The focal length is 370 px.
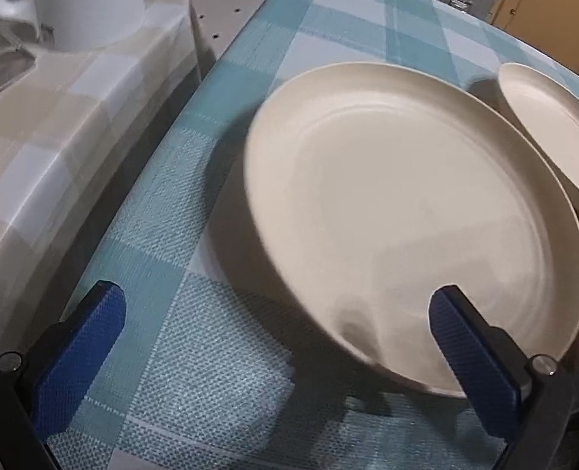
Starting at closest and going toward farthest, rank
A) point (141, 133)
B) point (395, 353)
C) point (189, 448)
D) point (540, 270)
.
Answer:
point (189, 448), point (395, 353), point (540, 270), point (141, 133)

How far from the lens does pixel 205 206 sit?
7.48 inches

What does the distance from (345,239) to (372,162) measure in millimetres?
60

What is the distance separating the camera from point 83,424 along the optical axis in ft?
0.399

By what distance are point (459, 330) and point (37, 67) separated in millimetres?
511

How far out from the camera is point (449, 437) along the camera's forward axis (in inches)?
5.86

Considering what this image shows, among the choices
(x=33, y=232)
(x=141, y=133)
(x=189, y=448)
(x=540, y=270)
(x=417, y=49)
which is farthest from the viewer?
(x=141, y=133)

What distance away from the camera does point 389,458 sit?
0.140 metres

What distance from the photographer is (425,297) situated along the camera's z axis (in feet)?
0.604

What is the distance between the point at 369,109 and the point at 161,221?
16.2cm

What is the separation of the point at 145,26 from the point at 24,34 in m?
0.190

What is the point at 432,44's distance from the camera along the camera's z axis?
0.375m

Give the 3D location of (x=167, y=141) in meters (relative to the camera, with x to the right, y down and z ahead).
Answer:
(-0.074, -0.056, 0.207)

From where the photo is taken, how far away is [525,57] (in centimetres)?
45.5

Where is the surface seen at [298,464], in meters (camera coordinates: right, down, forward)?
(0.005, 0.100, 0.134)

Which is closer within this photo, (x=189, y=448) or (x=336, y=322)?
(x=189, y=448)

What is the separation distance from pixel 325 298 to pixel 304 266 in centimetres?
1.9

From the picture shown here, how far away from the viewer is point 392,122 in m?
0.245

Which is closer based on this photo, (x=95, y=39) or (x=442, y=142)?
(x=442, y=142)

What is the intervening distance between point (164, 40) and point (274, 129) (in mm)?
378

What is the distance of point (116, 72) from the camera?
37.6cm

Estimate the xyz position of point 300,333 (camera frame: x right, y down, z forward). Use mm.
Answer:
(5, 46, 166)

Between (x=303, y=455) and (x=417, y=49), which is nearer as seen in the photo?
(x=303, y=455)
